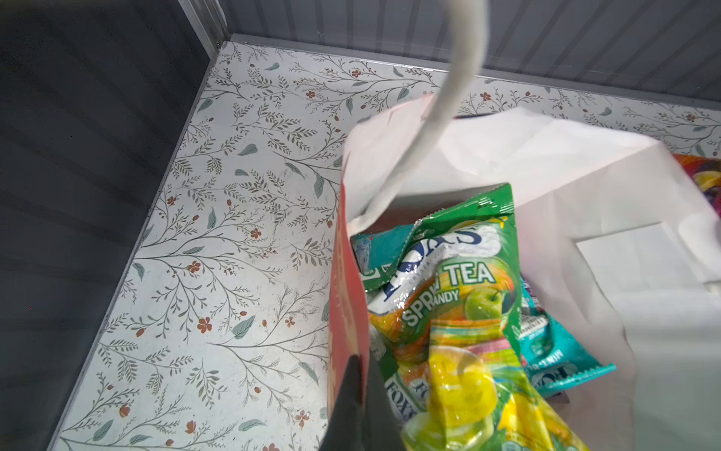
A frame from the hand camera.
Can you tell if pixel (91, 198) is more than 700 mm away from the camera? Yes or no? No
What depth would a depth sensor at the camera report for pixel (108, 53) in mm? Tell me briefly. It's 333 mm away.
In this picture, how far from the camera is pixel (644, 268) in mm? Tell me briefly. About 166 mm from the camera.
